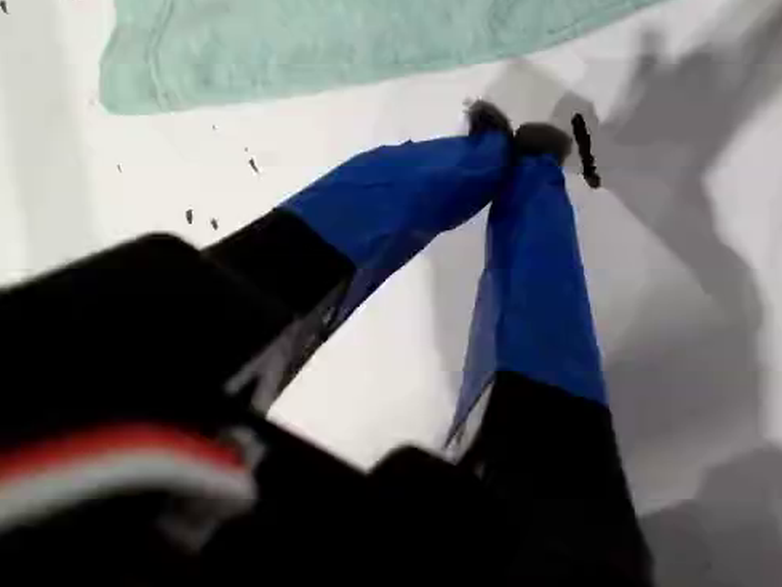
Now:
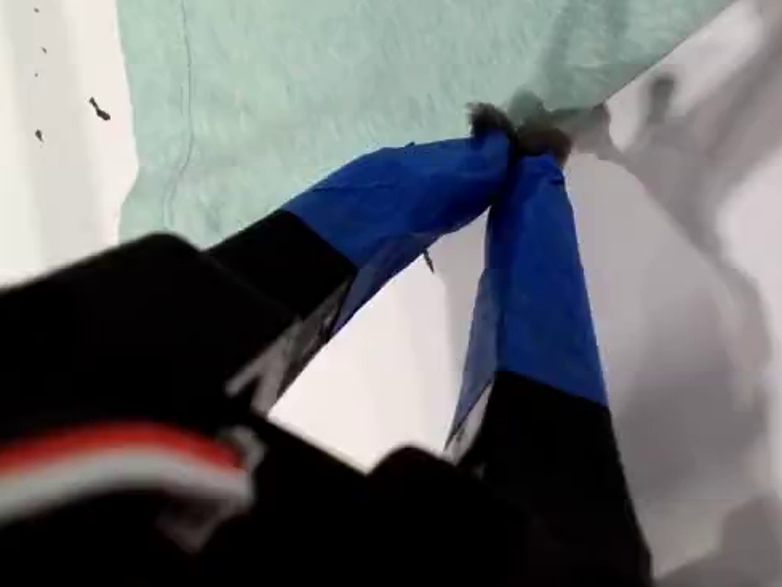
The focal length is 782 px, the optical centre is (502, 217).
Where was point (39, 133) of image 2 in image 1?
[3, 4]
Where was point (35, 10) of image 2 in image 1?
out of view
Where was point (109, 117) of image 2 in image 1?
out of view
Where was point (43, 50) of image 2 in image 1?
out of view
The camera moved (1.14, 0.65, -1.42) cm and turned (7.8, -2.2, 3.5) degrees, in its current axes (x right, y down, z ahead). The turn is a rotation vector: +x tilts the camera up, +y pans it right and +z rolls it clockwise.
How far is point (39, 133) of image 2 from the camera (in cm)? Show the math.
In image 1: (3, 4)
Lens distortion: small
Without the rotation = (3, 4) rotated by (-7.8, 2.2, -3.5) degrees = (47, 147)
Disparity in y = 147 − 133 = 14 px
Pixels from centre = 147 − 217 = -70 px
Depth = (focal length × move down − pixels from centre × move ahead) ÷ disparity = (782 × 0.65 − (-70) × (-1.42)) ÷ 14 = (508.3 − 99.4) ÷ 14 = 408.9 ÷ 14 = 29.2 cm
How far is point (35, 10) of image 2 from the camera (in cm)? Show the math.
In image 1: out of view, so can't triangulate
Depth by eye ≈ 27.3 cm
